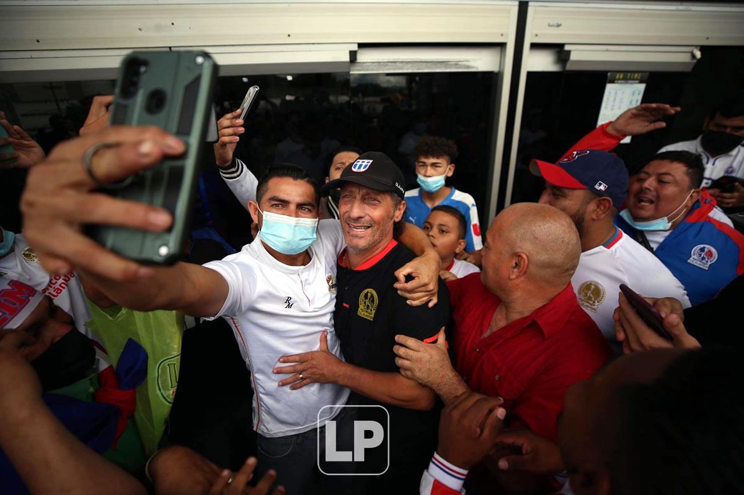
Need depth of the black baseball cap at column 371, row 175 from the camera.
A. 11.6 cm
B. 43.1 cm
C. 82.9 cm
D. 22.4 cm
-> C
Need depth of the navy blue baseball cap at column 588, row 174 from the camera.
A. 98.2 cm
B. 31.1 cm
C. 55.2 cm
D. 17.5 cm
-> A
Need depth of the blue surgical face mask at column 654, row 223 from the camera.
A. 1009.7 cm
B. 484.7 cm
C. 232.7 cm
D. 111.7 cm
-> D
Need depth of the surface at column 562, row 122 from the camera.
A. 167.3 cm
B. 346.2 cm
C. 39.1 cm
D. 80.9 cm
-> A
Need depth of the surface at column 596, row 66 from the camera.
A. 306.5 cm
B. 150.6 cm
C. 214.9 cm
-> B
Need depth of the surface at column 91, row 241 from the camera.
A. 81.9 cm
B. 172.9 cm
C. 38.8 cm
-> C
